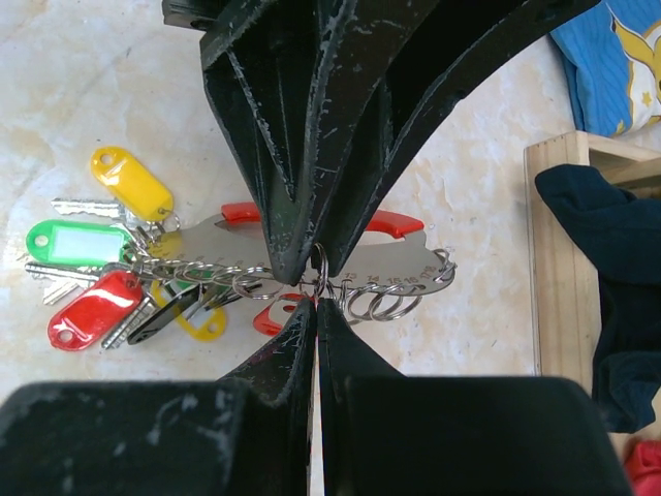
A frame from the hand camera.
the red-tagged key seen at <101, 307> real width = 0.022 m.
